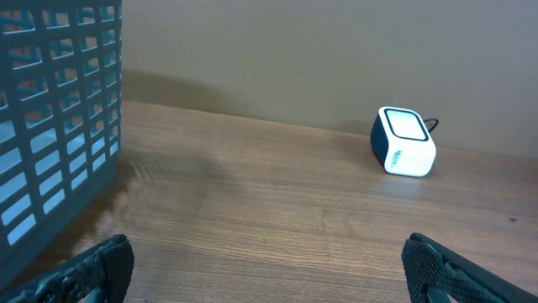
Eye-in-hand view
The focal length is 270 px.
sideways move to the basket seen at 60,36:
Left 16.8 centimeters
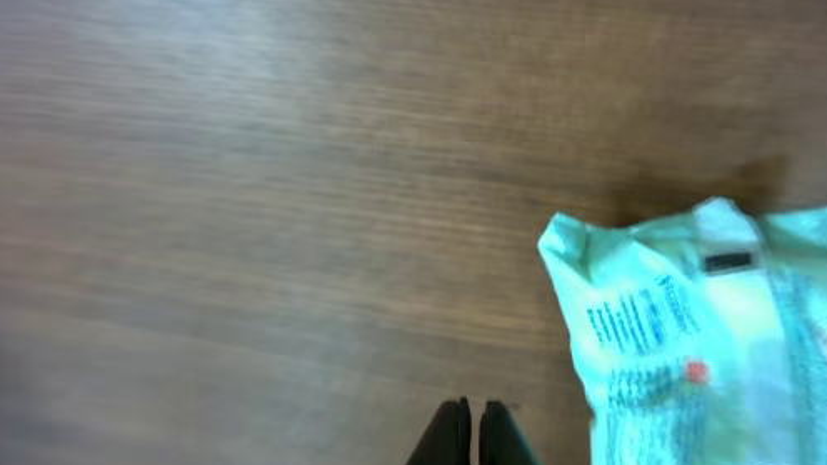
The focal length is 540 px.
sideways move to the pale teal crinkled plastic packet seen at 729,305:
Right 5.4 centimeters
